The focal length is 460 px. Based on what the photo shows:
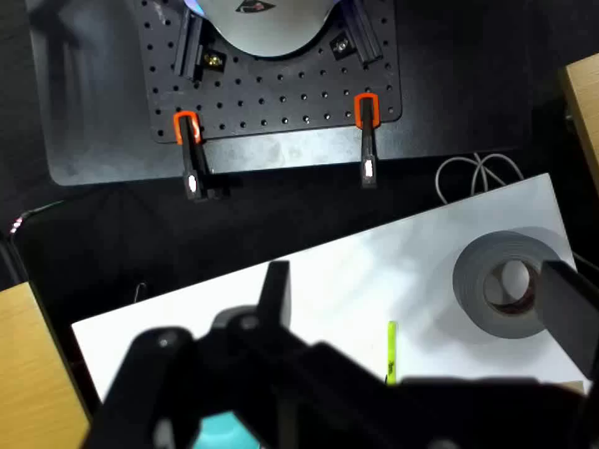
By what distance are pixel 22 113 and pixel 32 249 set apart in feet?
1.418

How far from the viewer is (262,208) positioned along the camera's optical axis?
1416mm

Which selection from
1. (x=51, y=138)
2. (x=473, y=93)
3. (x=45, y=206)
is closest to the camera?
(x=473, y=93)

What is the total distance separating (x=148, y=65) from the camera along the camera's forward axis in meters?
0.601

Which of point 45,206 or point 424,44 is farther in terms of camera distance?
point 45,206

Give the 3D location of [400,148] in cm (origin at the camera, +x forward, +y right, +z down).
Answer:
(56.5, 12.7, -9.6)

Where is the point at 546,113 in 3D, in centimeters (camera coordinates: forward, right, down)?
(125.5, 69.6, -31.3)

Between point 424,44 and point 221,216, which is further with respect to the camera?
point 221,216

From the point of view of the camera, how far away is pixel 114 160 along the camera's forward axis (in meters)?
0.628

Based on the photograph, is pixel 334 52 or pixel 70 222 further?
pixel 70 222

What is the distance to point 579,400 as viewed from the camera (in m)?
0.080

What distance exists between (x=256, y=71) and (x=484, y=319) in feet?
1.456

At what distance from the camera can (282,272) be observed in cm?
14.7

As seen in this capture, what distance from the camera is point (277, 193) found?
4.614 feet

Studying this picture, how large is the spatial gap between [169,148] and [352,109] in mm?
246

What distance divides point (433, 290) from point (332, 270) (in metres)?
0.153

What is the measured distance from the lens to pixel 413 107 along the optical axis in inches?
22.02

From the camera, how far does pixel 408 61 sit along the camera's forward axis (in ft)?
1.821

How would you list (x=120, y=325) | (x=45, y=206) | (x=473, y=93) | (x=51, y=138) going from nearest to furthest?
(x=473, y=93)
(x=51, y=138)
(x=120, y=325)
(x=45, y=206)

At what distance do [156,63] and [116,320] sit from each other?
38.7 centimetres

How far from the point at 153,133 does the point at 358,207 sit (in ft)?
2.822

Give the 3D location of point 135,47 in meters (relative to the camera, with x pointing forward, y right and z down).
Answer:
(0.606, -0.211, -0.229)

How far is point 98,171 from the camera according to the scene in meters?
0.632
